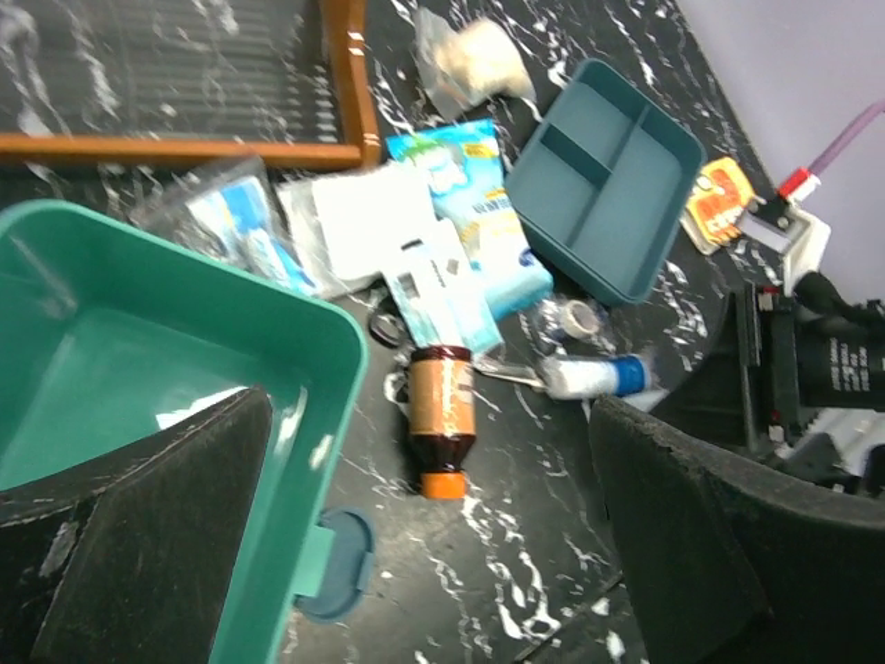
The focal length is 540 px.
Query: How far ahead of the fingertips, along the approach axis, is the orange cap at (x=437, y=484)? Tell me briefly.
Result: Roughly 6.8 cm.
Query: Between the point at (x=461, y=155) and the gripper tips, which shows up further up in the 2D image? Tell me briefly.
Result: The point at (x=461, y=155) is further up in the 2D image.
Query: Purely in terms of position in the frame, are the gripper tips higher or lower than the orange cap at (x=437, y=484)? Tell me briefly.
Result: The gripper tips are higher in the frame.
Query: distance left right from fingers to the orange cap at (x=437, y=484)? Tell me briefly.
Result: Close to 0.5 cm to the right.
